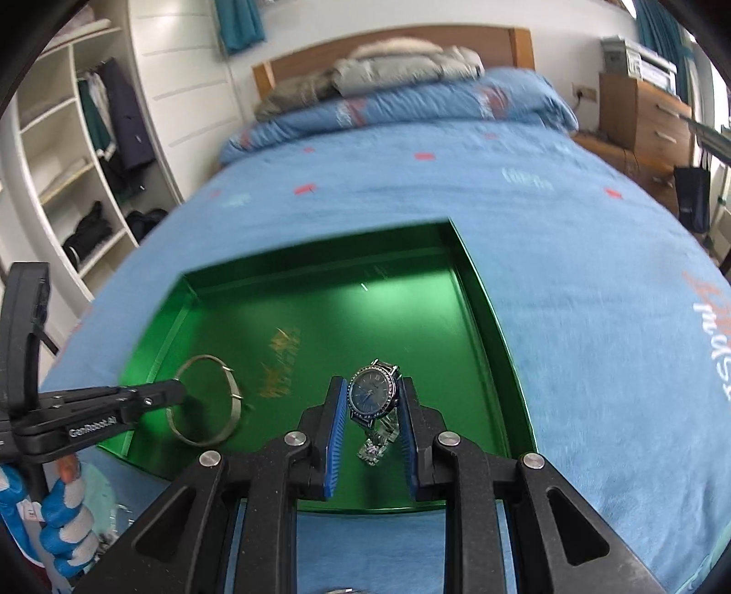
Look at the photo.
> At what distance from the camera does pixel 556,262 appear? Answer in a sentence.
Its depth is about 0.225 metres.
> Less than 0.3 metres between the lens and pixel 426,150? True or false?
False.
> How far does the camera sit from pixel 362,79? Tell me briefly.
About 0.792 metres.
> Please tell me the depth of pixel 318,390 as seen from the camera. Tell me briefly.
Depth: 0.175 metres.
